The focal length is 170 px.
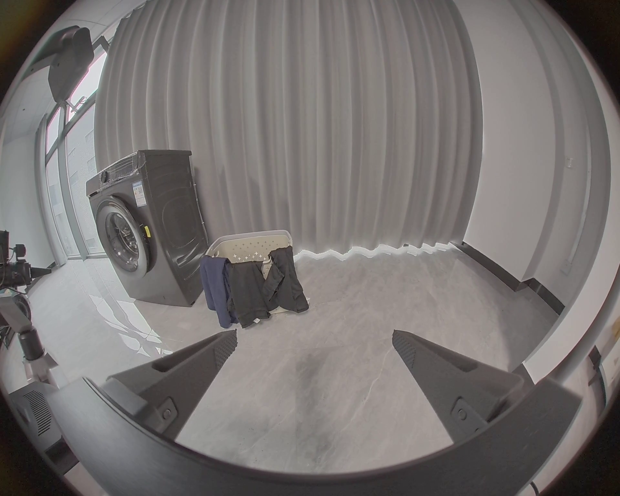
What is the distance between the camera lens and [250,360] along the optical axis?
580mm

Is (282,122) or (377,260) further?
(377,260)

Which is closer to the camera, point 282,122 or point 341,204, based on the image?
point 282,122

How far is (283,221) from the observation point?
3.872 feet

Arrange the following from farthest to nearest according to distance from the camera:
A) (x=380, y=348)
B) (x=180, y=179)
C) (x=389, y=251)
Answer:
(x=389, y=251)
(x=180, y=179)
(x=380, y=348)

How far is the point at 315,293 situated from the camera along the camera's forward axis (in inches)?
37.20

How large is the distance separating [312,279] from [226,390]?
29.74 inches

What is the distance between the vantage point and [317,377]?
0.53 m

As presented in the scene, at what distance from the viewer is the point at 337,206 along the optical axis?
3.821 feet

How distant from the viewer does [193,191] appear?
87.6 centimetres

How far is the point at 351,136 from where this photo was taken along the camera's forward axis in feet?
2.99

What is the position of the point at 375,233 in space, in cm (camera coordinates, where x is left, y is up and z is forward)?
(-50.1, 11.1, 124.7)

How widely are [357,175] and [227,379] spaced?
129.3 cm

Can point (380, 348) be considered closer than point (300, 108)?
Yes

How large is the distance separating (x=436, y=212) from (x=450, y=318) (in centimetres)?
91.2

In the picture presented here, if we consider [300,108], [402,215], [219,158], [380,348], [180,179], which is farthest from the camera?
[402,215]

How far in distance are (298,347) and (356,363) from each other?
0.789ft

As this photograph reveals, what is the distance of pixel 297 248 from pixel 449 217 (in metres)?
1.38

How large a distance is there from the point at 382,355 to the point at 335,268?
66.8 cm

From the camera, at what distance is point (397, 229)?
1254 millimetres

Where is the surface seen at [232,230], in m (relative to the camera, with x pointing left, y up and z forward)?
(0.569, 0.128, 1.173)

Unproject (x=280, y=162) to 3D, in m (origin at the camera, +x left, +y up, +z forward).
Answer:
(0.193, 0.556, 1.012)

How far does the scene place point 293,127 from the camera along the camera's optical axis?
35.08 inches
